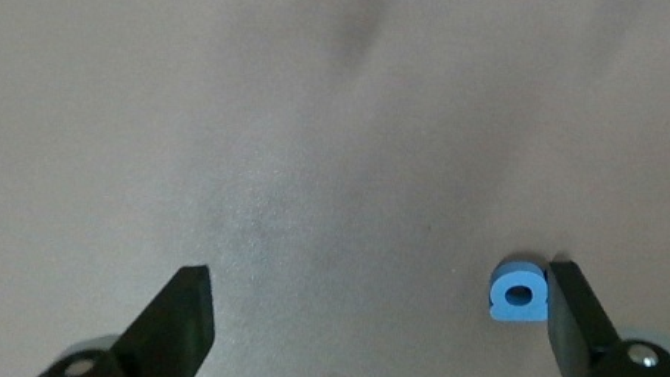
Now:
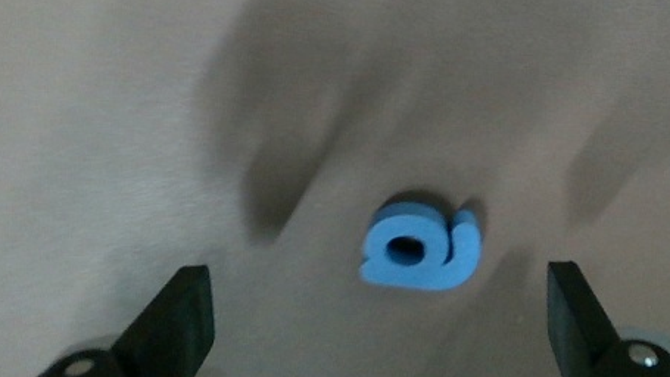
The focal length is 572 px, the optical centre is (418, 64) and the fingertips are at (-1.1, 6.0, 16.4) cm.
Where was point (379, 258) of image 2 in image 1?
[501, 302]
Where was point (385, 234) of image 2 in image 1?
[503, 286]
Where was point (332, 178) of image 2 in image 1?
[460, 252]
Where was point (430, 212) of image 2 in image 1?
[533, 267]
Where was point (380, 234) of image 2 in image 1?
[500, 286]
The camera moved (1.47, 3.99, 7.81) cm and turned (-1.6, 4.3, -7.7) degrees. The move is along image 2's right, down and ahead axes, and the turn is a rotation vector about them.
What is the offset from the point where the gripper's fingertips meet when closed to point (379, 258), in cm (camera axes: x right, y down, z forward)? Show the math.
In image 1: (501, 302)
Lens distortion: small
With the camera's turn undone = (501, 302) rotated by (1.6, -4.3, 7.7) degrees = (426, 288)
Disparity in x = 426 - 379 = 47 px
Pixels from centre = 426 - 418 = 8 px
Depth = (focal length * move right - pixels from centre * move ahead) / disparity = (572 * 1.47 - 8 * 7.81) / 47 = (840.84 - 62.48) / 47 = 778.36 / 47 = 16.6 cm
Right of the camera = (x - centre x) * depth / focal length = (379 - 418) * 16.6 / 572 = -1.1 cm
Down from the camera = (y - centre y) * depth / focal length = (258 - 64) * 16.6 / 572 = 5.6 cm
Offset = (right, down, depth) - fingertips = (-1.1, 5.6, 16.6) - (-1.1, 6.0, 16.4) = (0.0, -0.4, 0.2) cm
Between the fingers? yes
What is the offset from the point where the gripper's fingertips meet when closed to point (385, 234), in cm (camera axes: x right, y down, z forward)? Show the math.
In image 1: (503, 286)
Lens distortion: small
With the camera's turn undone = (503, 286) rotated by (1.6, -4.3, 7.7) degrees = (430, 273)
Disparity in x = 430 - 385 = 45 px
Pixels from centre = 430 - 418 = 12 px
Depth = (focal length * move right - pixels from centre * move ahead) / disparity = (572 * 1.47 - 12 * 7.81) / 45 = (840.84 - 93.72) / 45 = 747.12 / 45 = 16.6 cm
Right of the camera = (x - centre x) * depth / focal length = (385 - 418) * 16.6 / 572 = -1.0 cm
Down from the camera = (y - centre y) * depth / focal length = (234 - 64) * 16.6 / 572 = 4.9 cm
Offset = (right, down, depth) - fingertips = (-1.0, 4.9, 16.6) - (-1.1, 6.0, 16.4) = (0.1, -1.1, 0.2) cm
Between the fingers? yes
